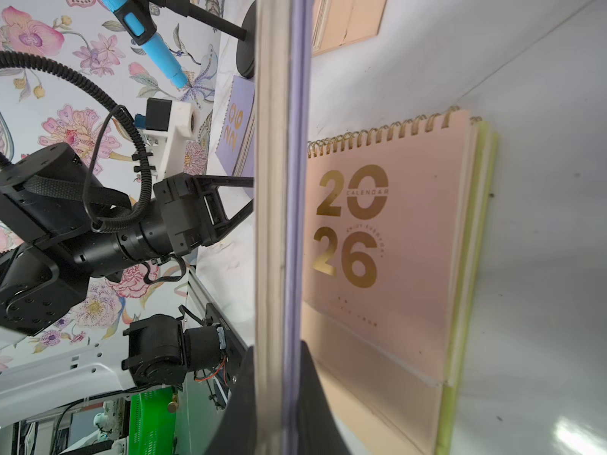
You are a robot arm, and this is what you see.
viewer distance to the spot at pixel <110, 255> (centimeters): 21.6
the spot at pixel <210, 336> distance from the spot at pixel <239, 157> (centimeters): 28.7
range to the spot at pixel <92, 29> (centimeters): 49.7
